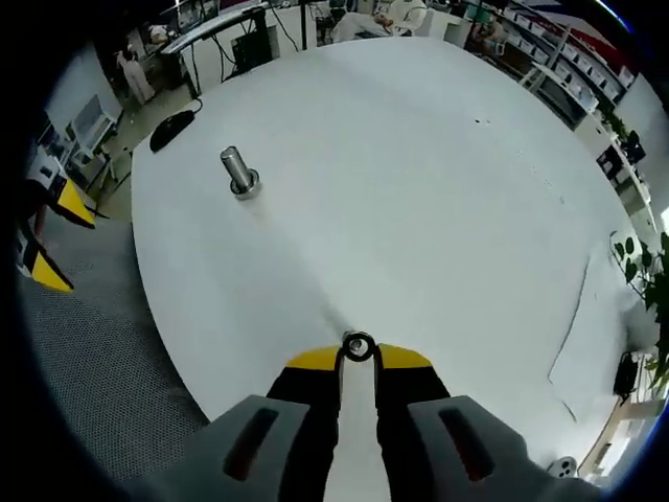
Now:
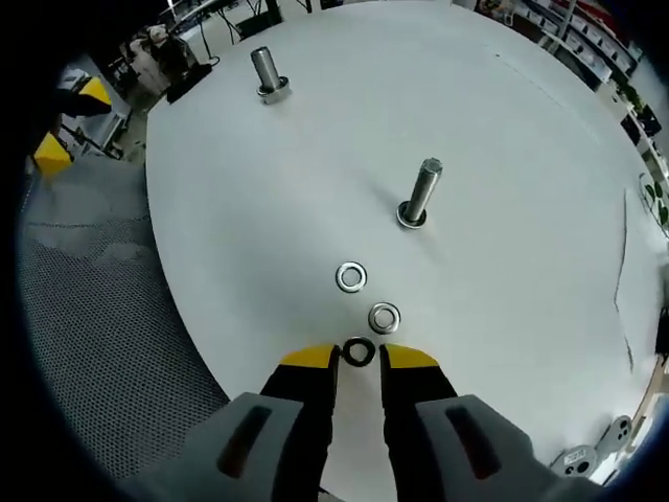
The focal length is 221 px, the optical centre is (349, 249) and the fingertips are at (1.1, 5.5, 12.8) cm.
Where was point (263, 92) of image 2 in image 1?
[235, 188]
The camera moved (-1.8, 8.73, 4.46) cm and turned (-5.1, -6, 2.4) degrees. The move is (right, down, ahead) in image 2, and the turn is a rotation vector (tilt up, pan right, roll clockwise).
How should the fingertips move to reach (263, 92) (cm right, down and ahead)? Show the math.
In image 1: (235, 188)
Lens distortion: too large to triangulate
Depth ≈ 17.7 cm
Right of the camera ≈ -9.1 cm
Down from the camera ≈ -16.5 cm
Offset = (right, down, depth) − fingertips = (-9.1, -16.5, 17.7) − (1.1, 5.5, 12.8) = (-10.2, -22.0, 4.9) cm
If I closed now, would that point be between the fingertips? no
